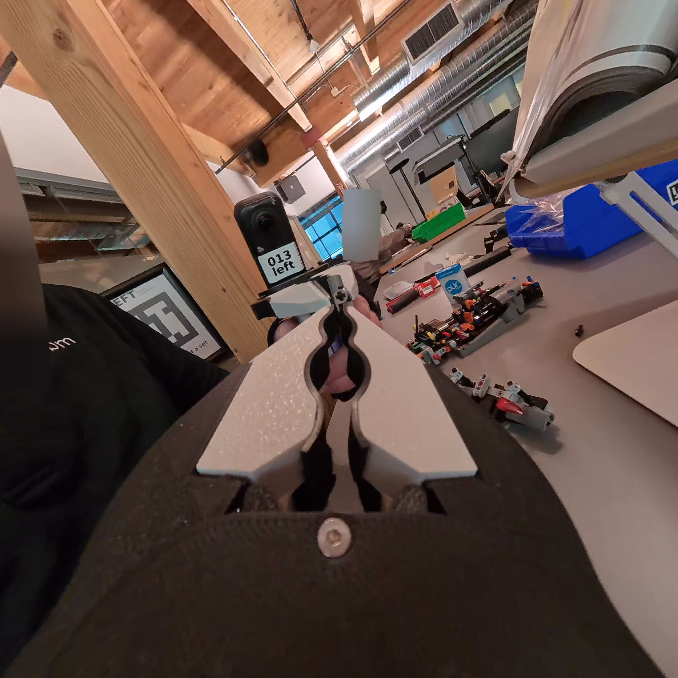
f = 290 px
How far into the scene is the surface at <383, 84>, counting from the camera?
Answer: 389.5 centimetres.
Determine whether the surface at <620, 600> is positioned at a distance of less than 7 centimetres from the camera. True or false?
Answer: False.
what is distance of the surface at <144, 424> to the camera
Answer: 29.2 centimetres.
